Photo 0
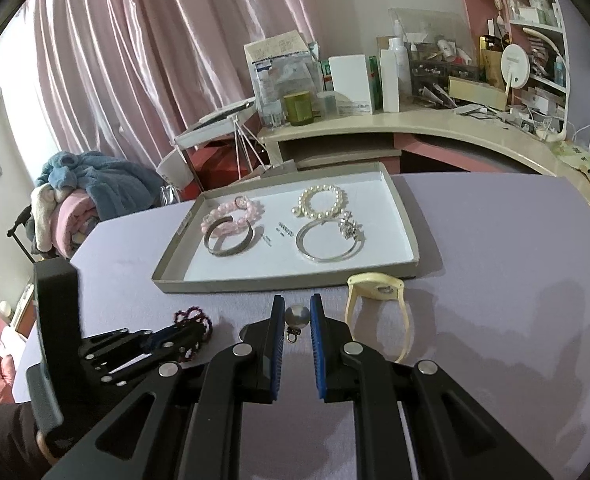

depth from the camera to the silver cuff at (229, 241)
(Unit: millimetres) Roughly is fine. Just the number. 317
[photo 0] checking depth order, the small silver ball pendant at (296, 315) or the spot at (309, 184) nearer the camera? small silver ball pendant at (296, 315)
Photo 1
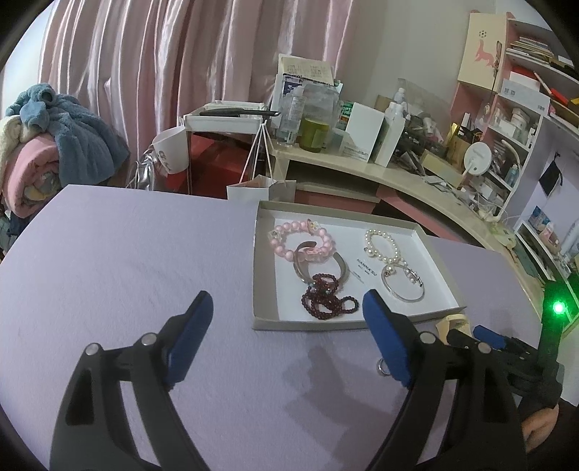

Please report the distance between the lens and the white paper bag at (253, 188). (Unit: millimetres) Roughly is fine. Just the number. 559
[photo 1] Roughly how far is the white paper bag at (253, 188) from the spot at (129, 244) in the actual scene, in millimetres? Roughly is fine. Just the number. 366
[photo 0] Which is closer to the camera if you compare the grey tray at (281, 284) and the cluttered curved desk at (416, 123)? grey tray
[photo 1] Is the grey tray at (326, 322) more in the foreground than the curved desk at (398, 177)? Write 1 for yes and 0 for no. 1
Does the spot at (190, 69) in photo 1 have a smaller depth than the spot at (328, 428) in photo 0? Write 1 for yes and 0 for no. 0
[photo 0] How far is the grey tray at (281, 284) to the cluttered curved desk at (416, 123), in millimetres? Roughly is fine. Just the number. 570
